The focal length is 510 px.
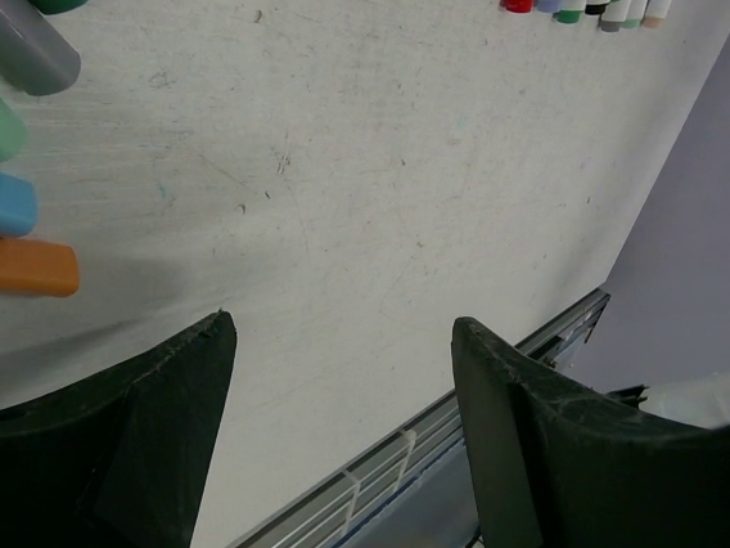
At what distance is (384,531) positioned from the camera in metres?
0.478

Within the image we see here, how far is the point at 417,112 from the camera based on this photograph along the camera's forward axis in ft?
0.668

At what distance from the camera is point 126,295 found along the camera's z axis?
14.2 centimetres

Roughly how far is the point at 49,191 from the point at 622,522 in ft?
0.410

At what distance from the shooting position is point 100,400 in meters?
0.083

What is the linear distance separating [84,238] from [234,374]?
88mm

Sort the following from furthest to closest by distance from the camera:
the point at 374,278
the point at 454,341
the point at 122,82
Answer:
the point at 374,278 → the point at 454,341 → the point at 122,82

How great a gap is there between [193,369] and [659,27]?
430 millimetres

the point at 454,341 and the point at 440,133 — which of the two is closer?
the point at 454,341

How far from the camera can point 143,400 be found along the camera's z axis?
9.0cm

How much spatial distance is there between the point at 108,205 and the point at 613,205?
54.0 cm

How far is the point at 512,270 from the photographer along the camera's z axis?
390 mm

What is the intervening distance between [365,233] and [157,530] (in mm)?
144

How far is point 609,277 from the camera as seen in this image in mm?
781

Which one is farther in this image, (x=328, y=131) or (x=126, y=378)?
(x=328, y=131)

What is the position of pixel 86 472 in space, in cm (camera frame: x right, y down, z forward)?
(-4.0, 2.9, 7.2)

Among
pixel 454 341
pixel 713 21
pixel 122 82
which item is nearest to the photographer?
pixel 122 82

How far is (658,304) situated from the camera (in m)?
0.747

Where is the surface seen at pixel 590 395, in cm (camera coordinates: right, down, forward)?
(3.9, 2.1, 8.7)

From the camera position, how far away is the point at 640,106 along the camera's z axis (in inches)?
17.56

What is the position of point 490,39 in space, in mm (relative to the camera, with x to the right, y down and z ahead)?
(54, -102, 217)

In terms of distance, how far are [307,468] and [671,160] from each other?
25.63 inches

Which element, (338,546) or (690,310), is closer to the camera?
(338,546)
